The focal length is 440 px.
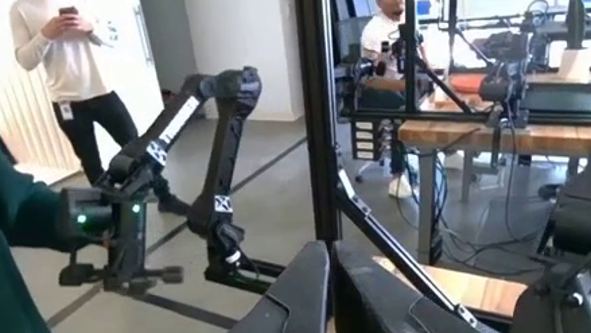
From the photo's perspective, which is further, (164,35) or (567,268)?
(164,35)

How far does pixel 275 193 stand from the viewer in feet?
11.641

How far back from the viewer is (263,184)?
3761mm

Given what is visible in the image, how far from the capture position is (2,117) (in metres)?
3.545

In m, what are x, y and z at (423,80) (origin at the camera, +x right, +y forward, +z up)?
(0.569, 1.980, 0.380)

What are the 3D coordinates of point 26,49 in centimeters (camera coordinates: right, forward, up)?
(-168.5, 276.9, 73.1)

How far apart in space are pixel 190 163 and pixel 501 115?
3.186 m

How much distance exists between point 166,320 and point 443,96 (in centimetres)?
176.8

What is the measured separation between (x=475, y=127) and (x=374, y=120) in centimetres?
42.7

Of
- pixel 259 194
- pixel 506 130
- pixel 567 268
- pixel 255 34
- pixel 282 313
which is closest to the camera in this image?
pixel 282 313

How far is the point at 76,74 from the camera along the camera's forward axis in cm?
288.6

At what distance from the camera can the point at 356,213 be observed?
655 millimetres

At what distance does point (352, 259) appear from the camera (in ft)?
0.302

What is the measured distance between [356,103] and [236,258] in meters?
1.315

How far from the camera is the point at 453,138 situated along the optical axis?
1715mm

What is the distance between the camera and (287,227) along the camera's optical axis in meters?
2.983

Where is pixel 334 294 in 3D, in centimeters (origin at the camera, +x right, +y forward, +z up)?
(0.8, 9.3, -2.7)

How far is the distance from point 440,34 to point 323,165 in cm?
223.2

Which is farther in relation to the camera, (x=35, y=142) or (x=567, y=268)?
(x=35, y=142)

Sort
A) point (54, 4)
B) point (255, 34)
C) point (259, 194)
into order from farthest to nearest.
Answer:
point (255, 34)
point (259, 194)
point (54, 4)

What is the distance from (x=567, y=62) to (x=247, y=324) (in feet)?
8.386

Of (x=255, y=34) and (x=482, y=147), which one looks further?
(x=255, y=34)

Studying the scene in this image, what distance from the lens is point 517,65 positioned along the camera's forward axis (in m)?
1.633
